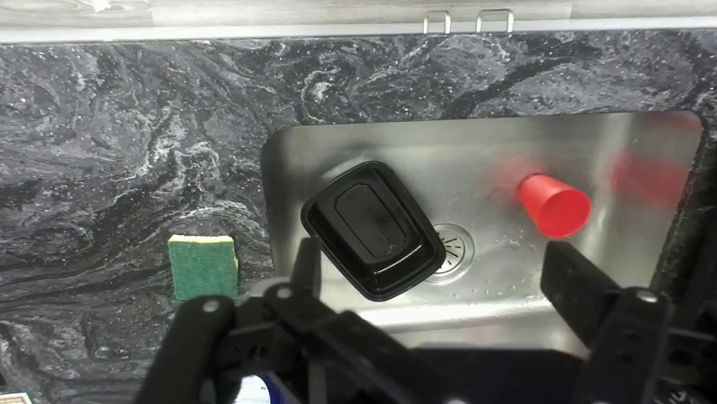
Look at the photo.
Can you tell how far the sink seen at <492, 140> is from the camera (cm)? 60.0
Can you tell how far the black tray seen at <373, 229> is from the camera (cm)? 64.4
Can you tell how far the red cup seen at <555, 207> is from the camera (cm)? 56.0
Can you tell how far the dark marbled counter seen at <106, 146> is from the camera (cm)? 41.9
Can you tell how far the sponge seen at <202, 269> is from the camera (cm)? 47.3
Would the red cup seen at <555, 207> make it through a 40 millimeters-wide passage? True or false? false
